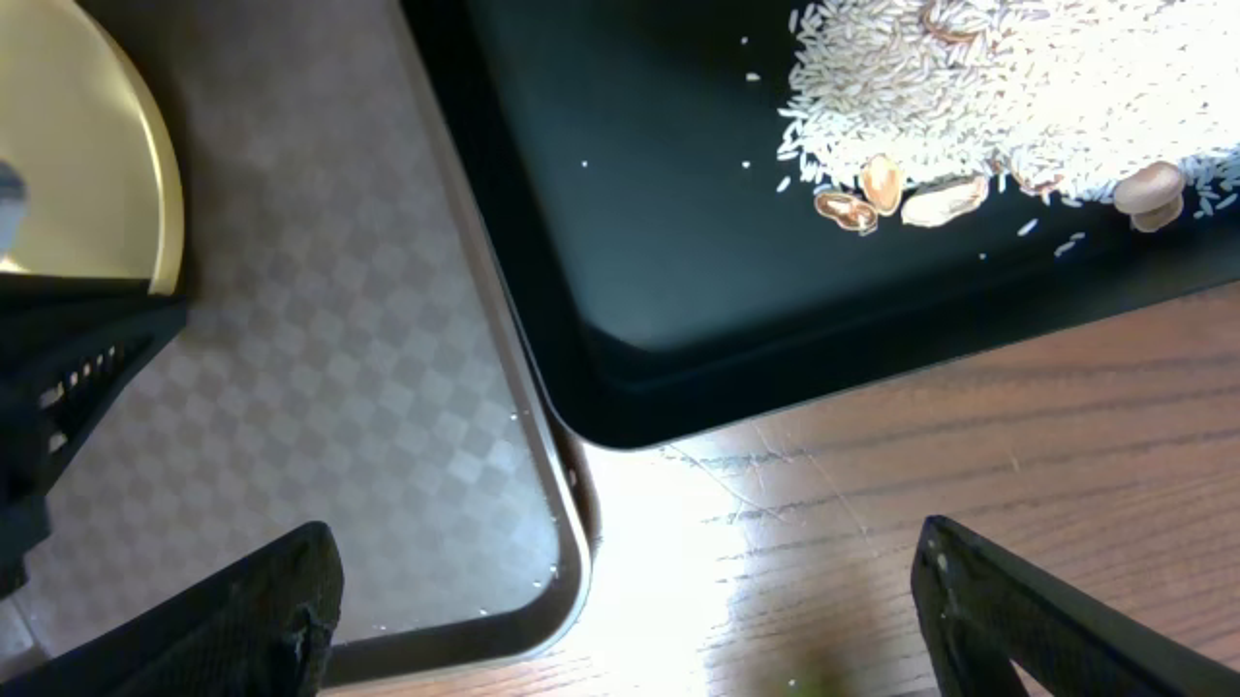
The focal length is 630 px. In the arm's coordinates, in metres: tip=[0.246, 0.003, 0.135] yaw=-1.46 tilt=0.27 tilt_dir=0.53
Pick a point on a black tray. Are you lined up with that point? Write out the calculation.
Black tray: pixel (712, 310)
Where the gripper would land: (659, 368)
Offset right in the picture ~ 0.020 m
Offset up in the picture ~ 0.022 m
Picture right, in the arm's axes = (cos(yaw), sin(yaw)) = (cos(-1.46), sin(-1.46)) = (0.111, -0.994)
Picture up, in the arm's axes = (-sin(yaw), cos(yaw)) = (0.994, 0.111)
Move = offset right * picture right + offset up * picture up = 0.020 * (0.111, -0.994) + 0.022 * (0.994, 0.111) = (0.024, -0.017) m
New position = tip + move = (0.246, 0.003) + (0.024, -0.017) = (0.270, -0.014) m
Distance to move = sqrt(0.024**2 + (-0.017)**2) = 0.029 m
Lined up (within 0.02 m)? 0.029 >= 0.02, so no
